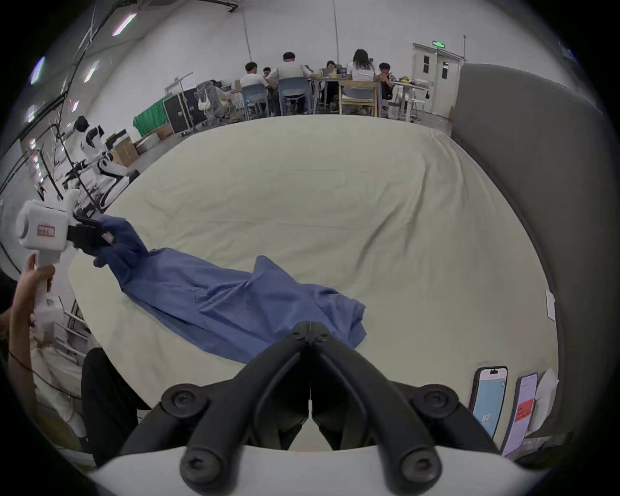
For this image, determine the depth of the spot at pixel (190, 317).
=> The spot at pixel (190, 317) lies at roughly 0.217 m from the camera.
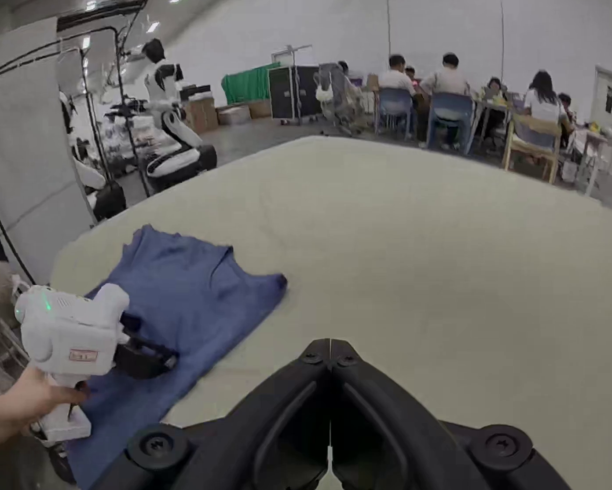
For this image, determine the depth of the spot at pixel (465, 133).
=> The spot at pixel (465, 133) lies at roughly 2.386 m from the camera.
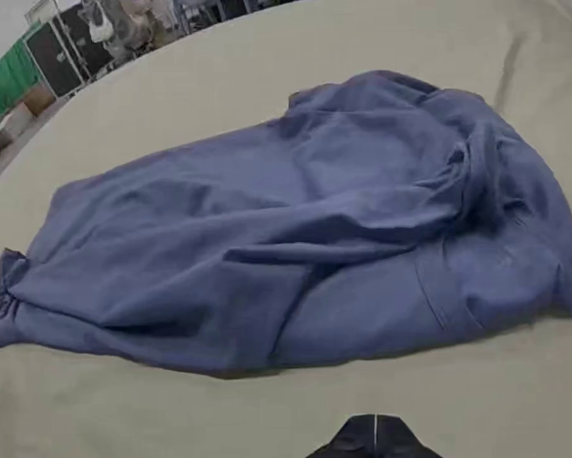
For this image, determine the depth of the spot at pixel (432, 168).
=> The spot at pixel (432, 168) lies at roughly 0.252 m from the camera.
